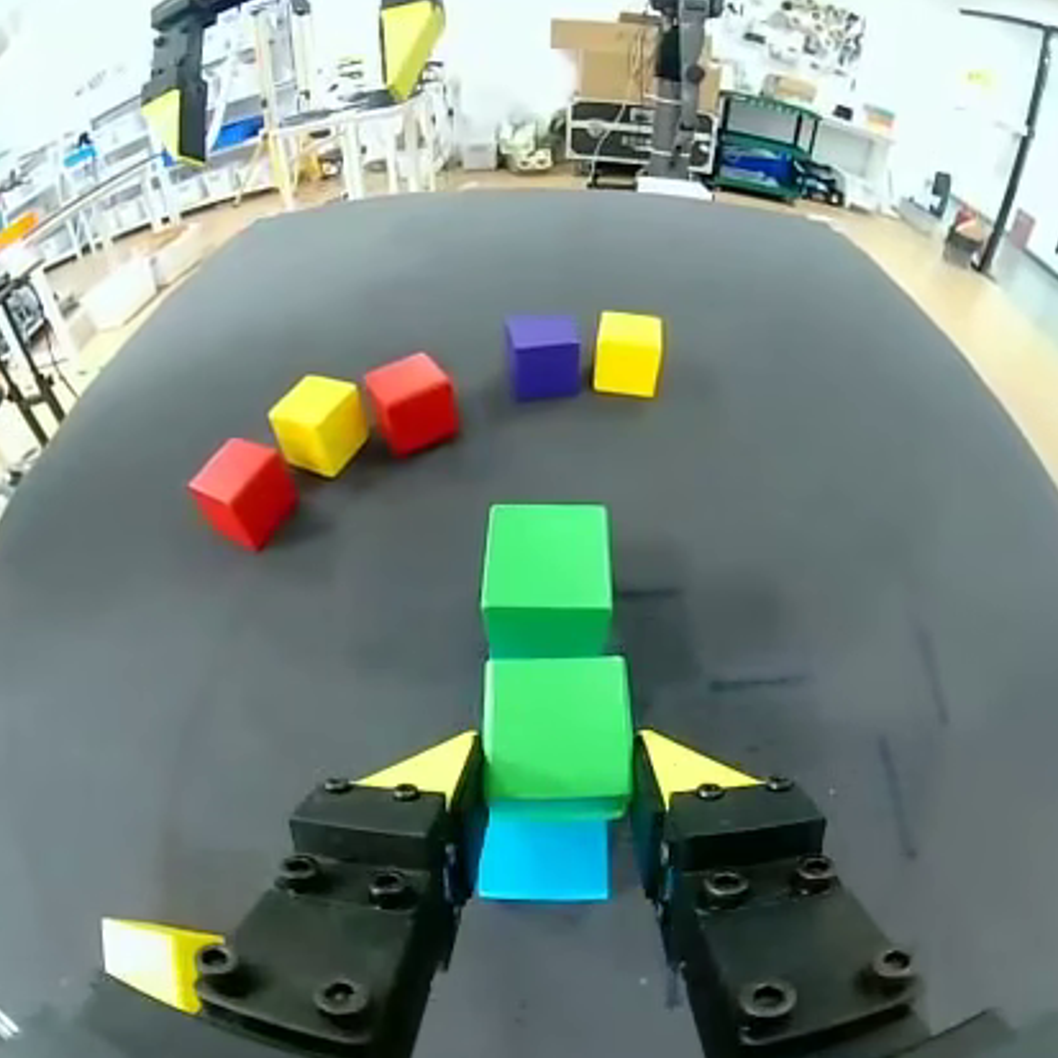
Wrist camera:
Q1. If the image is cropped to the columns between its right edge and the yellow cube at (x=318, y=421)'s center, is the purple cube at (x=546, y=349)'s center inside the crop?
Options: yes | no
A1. yes

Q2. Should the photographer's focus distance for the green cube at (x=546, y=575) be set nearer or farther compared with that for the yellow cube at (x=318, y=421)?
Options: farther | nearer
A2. nearer

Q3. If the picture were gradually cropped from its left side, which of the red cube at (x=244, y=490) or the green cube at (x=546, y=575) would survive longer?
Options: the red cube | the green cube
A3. the green cube

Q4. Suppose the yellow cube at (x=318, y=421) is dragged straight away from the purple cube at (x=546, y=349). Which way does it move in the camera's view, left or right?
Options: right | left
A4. left

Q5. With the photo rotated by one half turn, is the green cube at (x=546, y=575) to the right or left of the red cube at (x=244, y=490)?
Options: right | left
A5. left

